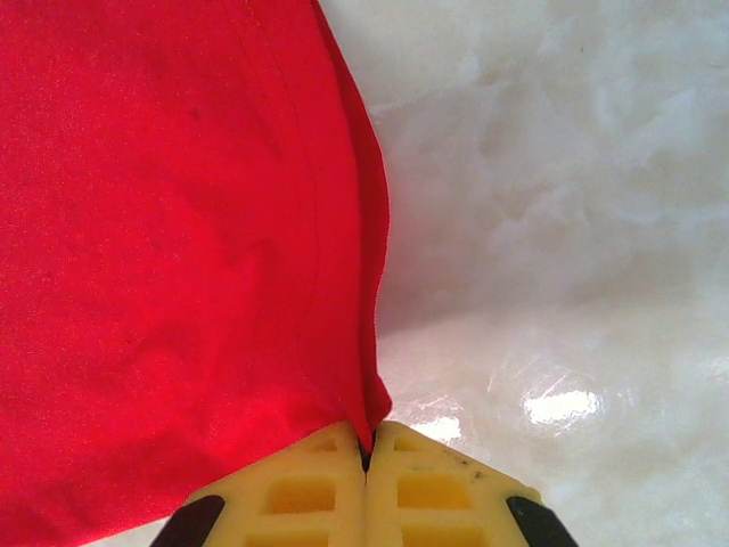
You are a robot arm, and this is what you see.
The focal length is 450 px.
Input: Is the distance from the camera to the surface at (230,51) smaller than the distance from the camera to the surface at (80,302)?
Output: Yes.
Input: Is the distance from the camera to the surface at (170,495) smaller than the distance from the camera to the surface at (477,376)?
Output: No.
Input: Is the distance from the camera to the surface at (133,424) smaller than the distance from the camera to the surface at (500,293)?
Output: No.
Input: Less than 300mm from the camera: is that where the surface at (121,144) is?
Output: Yes.
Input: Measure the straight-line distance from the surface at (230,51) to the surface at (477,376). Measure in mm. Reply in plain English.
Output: 108mm or so.
